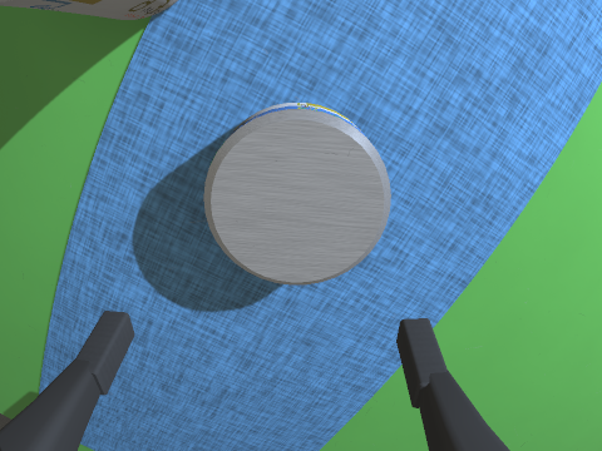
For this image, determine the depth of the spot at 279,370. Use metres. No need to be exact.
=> About 0.26 metres.
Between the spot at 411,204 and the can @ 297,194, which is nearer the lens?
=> The can @ 297,194.
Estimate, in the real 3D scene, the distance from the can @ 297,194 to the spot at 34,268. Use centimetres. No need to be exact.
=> About 19 centimetres.
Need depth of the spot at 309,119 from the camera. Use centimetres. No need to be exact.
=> About 16 centimetres.
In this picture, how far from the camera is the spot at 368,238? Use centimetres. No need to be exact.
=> About 19 centimetres.
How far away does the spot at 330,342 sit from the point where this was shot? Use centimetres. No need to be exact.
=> About 25 centimetres.
